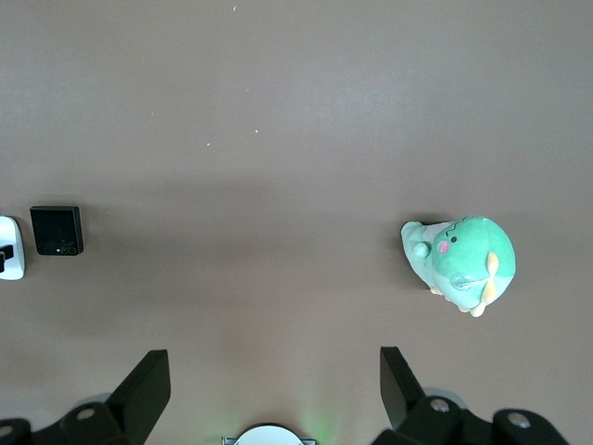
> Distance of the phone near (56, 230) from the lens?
58.7 cm
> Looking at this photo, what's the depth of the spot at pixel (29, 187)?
58.8 cm
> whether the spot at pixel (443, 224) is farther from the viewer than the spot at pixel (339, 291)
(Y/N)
N
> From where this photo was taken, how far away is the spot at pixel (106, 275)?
62.7 cm
